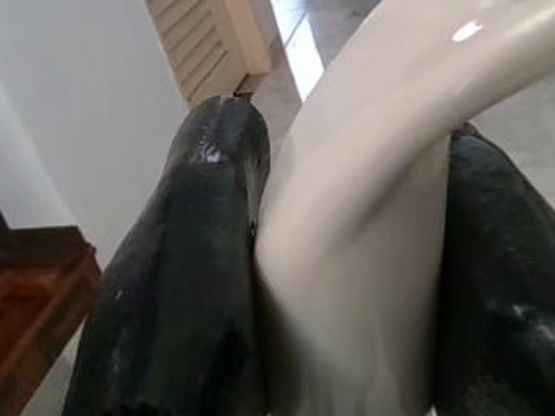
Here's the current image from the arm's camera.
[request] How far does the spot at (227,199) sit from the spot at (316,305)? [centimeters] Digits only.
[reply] 1.4
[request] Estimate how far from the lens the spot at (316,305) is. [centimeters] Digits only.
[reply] 6.2
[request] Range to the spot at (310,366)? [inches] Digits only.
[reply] 2.6
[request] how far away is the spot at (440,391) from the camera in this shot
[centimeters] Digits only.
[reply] 7.2
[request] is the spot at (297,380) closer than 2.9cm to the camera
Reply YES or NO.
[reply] NO
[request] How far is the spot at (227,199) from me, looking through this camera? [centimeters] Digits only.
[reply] 6.4
